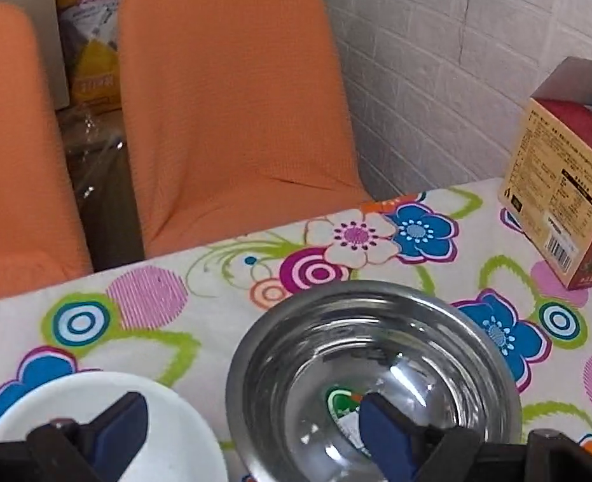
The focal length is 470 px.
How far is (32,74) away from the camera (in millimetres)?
546

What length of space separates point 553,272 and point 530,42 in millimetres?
381

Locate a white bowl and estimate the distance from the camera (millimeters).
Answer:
[173, 455], 200 millimeters

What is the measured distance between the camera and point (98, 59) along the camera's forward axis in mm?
891

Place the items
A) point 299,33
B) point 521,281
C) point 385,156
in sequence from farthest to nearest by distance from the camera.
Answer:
point 385,156 → point 299,33 → point 521,281

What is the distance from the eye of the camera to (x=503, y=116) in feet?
2.13

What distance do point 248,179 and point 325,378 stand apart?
59.1 centimetres

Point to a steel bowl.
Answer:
[377, 372]

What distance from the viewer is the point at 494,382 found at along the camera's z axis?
222 millimetres

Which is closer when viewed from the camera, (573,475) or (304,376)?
(573,475)

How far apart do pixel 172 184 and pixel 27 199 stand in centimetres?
22.7

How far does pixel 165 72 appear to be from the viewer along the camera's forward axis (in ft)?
2.18

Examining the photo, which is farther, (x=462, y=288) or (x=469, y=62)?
(x=469, y=62)

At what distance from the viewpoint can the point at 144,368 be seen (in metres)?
0.26

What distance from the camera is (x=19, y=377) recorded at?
0.24 metres

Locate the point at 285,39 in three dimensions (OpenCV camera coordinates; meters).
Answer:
(-0.013, -0.331, 0.729)

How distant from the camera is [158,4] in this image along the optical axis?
0.63 m

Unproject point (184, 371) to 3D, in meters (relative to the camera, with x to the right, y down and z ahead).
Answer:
(-0.065, 0.075, 0.263)

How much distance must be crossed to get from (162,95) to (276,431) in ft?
1.93
